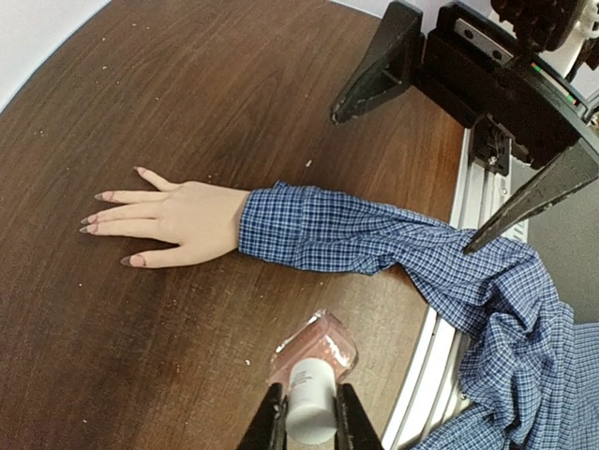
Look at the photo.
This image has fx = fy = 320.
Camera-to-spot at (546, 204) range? 11.3 centimeters
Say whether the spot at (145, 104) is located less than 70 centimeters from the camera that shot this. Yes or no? yes
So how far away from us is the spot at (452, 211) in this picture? 35.9 centimeters
